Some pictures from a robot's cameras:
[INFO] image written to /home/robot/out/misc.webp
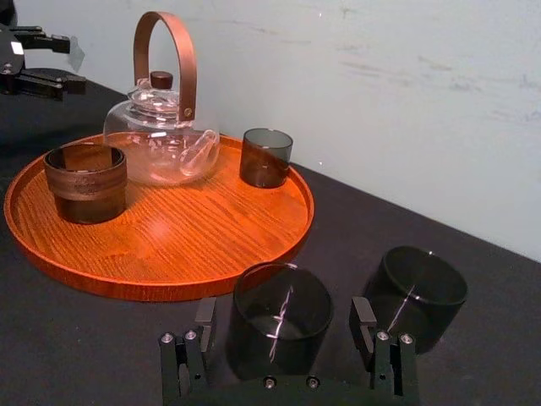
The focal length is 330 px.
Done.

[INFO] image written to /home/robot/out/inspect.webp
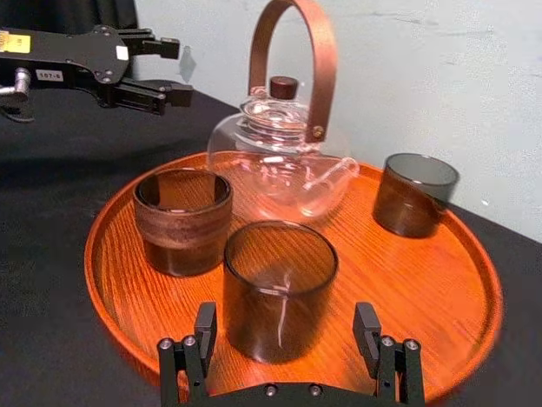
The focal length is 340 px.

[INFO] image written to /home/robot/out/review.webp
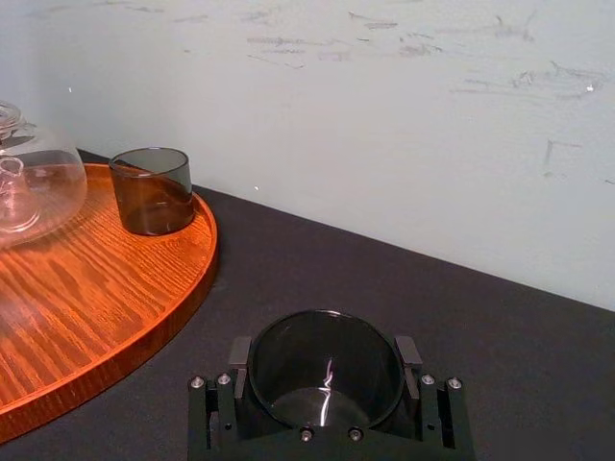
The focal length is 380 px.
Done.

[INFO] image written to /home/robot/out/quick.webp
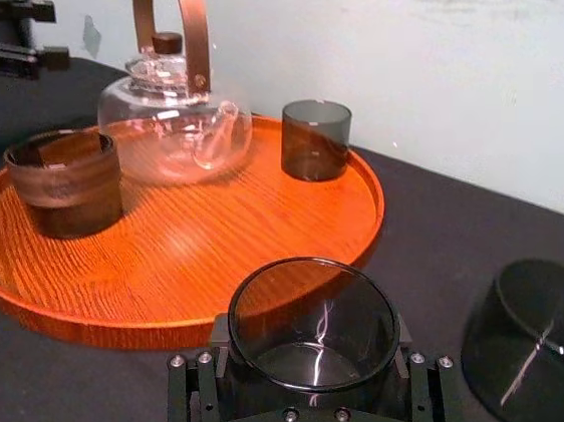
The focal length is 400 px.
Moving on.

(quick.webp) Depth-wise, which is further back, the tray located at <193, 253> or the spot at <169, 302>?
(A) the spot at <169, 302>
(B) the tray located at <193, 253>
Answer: (B) the tray located at <193, 253>
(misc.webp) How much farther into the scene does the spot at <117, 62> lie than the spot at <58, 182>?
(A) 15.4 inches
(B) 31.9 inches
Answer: (A) 15.4 inches
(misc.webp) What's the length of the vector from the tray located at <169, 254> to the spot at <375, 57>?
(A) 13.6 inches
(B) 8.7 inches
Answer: (A) 13.6 inches
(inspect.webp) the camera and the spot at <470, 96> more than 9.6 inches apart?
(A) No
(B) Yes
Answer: (B) Yes
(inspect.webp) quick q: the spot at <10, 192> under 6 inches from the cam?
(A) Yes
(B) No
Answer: (B) No
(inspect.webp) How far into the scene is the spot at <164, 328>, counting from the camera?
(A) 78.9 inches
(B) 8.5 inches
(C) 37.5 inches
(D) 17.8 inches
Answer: (B) 8.5 inches
